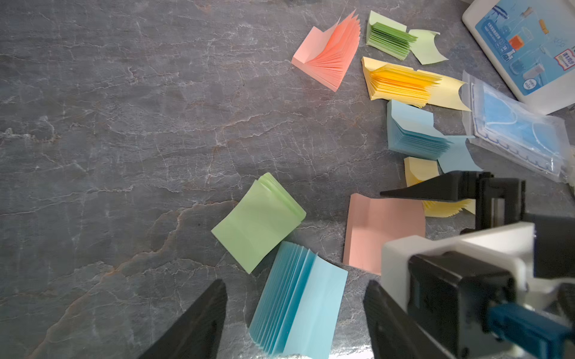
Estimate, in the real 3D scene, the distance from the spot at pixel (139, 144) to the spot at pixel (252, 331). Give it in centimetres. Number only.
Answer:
19.2
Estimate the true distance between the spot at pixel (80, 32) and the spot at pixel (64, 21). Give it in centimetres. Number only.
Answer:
1.9
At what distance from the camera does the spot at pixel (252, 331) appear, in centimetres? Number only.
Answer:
16.0
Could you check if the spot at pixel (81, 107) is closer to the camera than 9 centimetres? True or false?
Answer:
false
